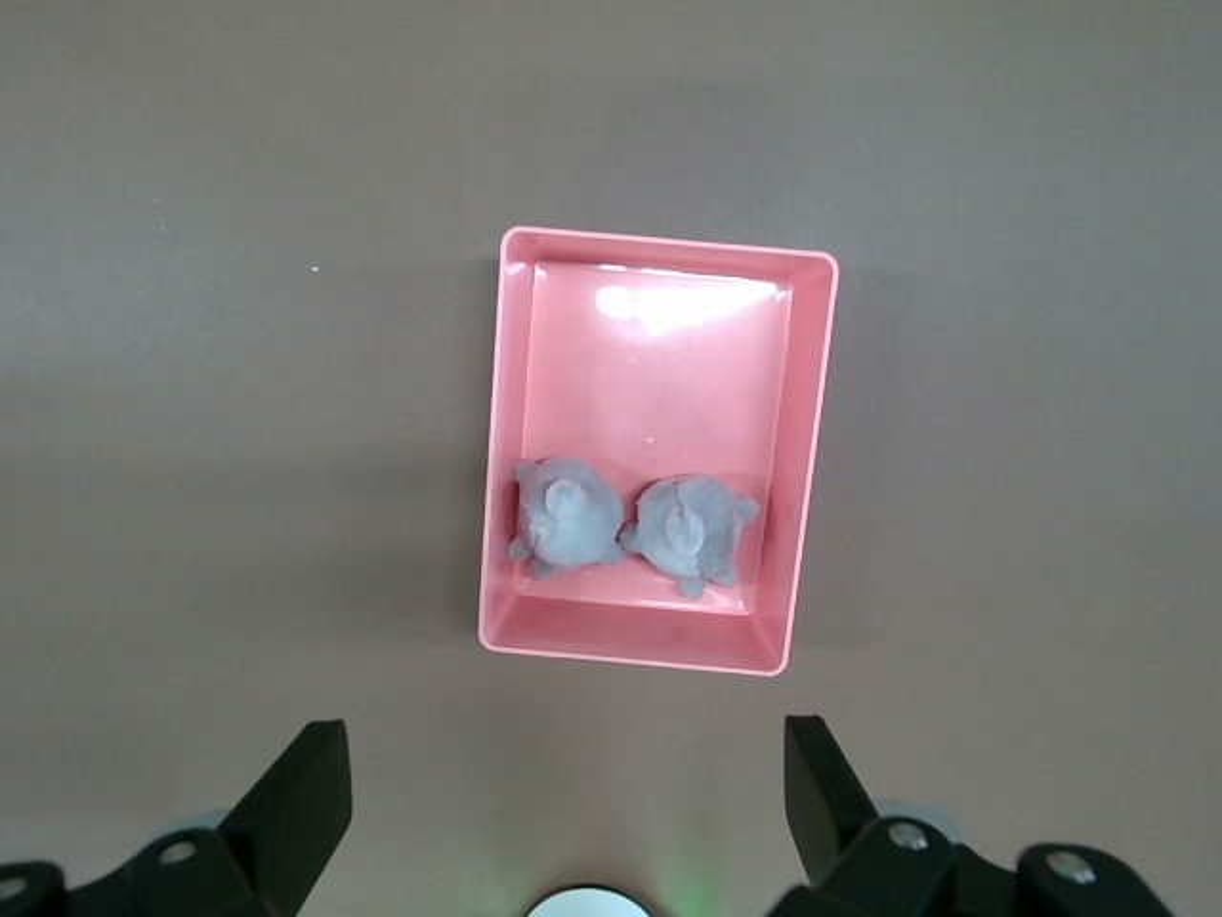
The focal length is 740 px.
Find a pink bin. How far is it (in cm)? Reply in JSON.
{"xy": [659, 358], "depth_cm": 63.3}
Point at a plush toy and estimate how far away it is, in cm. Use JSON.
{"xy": [690, 516], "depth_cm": 58.1}
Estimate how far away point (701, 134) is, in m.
0.599
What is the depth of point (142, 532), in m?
0.672
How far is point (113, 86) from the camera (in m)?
0.606
